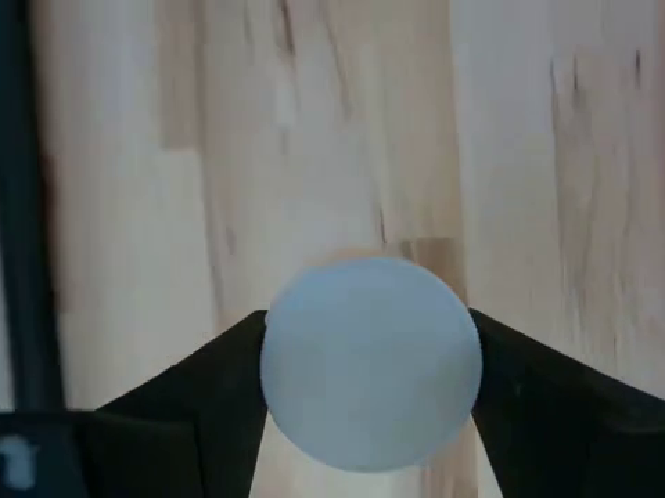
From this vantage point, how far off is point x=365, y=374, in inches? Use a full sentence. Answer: From where the picture was taken, point x=365, y=374 is about 3.5 inches away.
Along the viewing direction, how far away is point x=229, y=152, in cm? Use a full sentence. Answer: Point x=229, y=152 is at a depth of 23.5 centimetres.
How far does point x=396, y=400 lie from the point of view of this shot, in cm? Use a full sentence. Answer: From the lens, point x=396, y=400 is about 9.0 centimetres away.
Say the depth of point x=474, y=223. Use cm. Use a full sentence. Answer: The z-distance from the camera to point x=474, y=223 is 21.7 centimetres.
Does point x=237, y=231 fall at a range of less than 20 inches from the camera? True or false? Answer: true
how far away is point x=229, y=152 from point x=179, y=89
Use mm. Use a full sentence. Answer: The straight-line distance between point x=179, y=89 and point x=229, y=152 is 44 millimetres.
